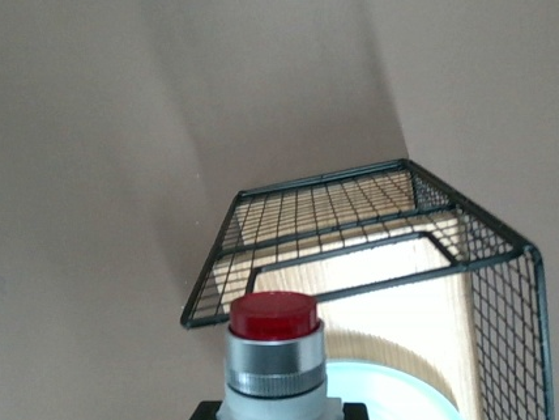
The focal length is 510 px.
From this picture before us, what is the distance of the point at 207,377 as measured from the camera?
19.64 inches

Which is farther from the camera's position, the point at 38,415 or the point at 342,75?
the point at 38,415

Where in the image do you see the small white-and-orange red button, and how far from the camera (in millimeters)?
(273, 389), 123 millimeters

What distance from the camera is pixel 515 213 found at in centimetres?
45.2

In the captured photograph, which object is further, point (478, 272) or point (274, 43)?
point (274, 43)

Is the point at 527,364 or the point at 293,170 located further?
the point at 293,170

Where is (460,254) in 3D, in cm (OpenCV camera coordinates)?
(10.9, 2.7, 29.7)

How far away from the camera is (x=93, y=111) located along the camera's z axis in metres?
0.444

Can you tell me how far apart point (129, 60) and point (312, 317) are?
36.1 centimetres

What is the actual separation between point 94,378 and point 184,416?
0.097 m

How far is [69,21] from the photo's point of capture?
42.8 centimetres

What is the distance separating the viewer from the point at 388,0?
0.416m

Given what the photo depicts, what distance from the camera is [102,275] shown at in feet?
1.565

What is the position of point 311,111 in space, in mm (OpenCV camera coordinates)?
(28, -82, 438)

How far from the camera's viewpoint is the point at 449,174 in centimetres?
44.6

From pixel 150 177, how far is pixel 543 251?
1.205 ft

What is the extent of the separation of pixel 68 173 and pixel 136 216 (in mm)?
67

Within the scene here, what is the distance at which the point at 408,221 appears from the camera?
0.286 metres
